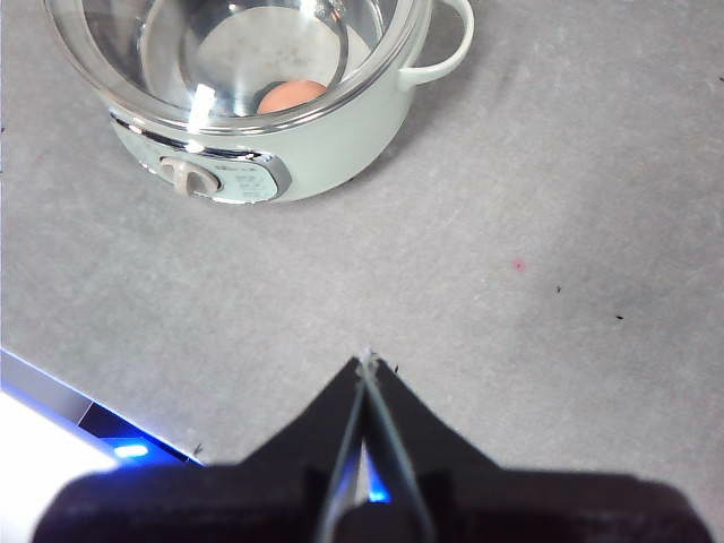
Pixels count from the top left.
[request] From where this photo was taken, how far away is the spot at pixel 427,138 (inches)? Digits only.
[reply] 17.5
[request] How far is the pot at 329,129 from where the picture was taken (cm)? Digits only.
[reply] 32.0
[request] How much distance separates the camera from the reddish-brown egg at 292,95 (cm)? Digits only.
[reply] 35.3
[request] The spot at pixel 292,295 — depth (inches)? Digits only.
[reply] 16.3
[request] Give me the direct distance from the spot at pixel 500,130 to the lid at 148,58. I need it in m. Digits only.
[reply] 0.292
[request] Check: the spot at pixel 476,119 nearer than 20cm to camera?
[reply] no
